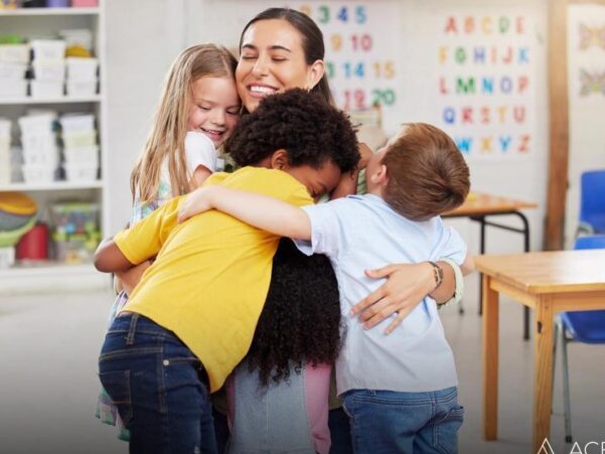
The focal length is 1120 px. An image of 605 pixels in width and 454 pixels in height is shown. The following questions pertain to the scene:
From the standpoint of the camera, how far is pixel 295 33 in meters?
2.54

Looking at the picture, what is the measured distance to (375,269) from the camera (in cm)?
226

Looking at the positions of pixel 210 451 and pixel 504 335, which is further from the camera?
pixel 504 335

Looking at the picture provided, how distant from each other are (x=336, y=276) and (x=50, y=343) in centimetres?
366

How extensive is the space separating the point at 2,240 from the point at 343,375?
512 centimetres

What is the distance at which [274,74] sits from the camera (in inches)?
98.6

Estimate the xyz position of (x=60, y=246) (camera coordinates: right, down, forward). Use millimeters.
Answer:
(-1563, 124, 7206)

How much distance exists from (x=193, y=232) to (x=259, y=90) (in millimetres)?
518

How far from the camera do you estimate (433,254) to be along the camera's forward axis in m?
2.37

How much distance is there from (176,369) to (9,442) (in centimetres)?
236

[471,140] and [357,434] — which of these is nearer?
[357,434]

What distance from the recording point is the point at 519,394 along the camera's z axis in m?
4.72

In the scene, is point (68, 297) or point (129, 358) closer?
point (129, 358)

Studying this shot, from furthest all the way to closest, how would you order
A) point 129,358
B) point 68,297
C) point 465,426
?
point 68,297
point 465,426
point 129,358

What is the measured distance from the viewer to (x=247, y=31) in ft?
8.44

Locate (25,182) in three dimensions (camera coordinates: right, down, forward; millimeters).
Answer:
(-1735, -278, 6984)

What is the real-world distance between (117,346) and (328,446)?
0.49 meters

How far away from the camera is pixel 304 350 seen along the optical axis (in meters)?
2.20

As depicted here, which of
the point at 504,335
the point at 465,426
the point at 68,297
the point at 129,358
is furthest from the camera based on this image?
the point at 68,297

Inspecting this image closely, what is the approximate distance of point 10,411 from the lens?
4573 millimetres

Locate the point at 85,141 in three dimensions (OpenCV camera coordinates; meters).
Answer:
(-1.37, -0.54, 7.00)

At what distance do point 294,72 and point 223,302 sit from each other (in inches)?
26.5

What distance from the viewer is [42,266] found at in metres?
7.06
